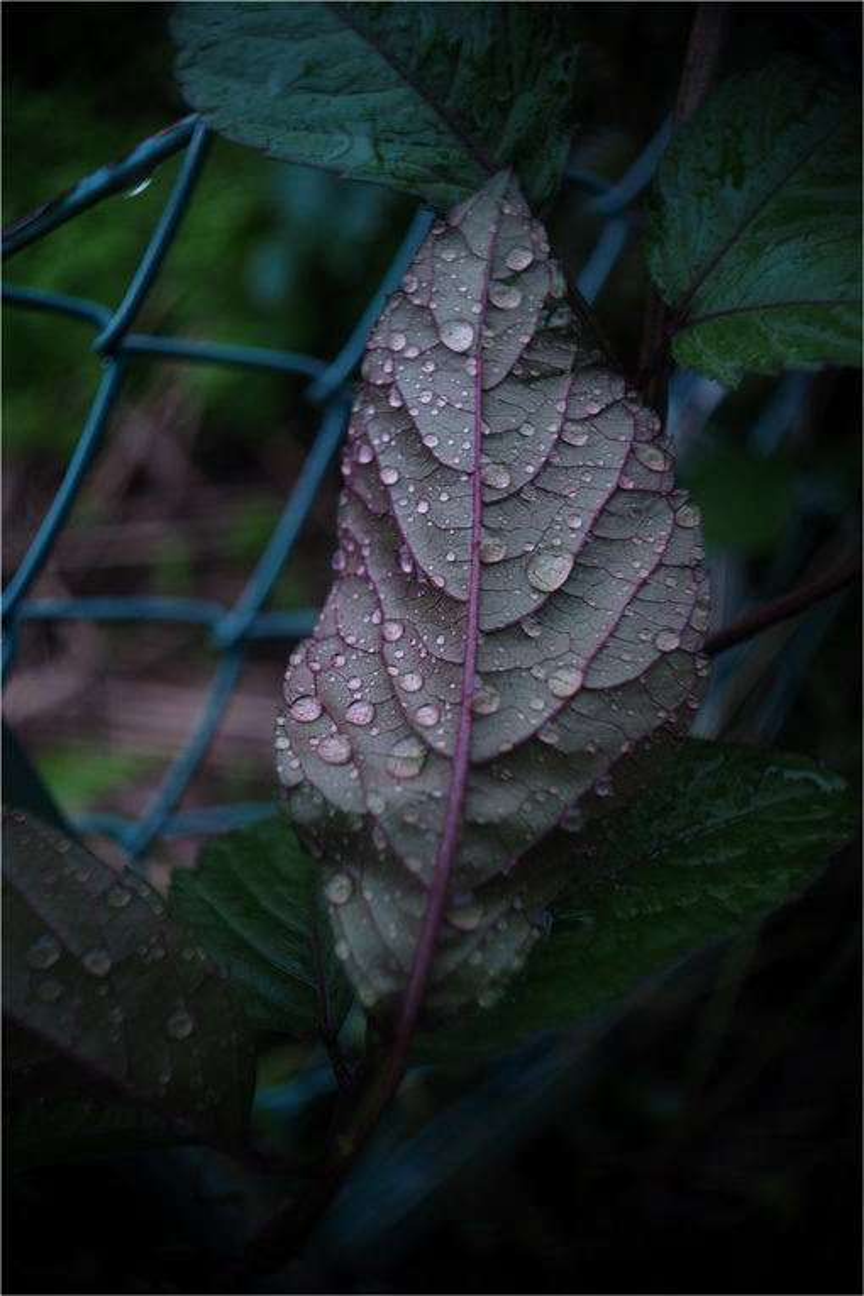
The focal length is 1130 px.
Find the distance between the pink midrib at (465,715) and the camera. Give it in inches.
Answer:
Approximately 6.2 in.
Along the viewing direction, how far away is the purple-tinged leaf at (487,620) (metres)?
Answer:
0.160 m, roughly.
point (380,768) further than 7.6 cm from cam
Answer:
yep
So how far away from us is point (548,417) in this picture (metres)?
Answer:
I'd estimate 0.164 m.
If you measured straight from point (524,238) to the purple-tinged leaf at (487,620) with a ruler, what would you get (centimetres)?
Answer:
I'd say 5.7 cm.
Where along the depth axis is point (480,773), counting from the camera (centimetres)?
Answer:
Maybe 15.5 cm.
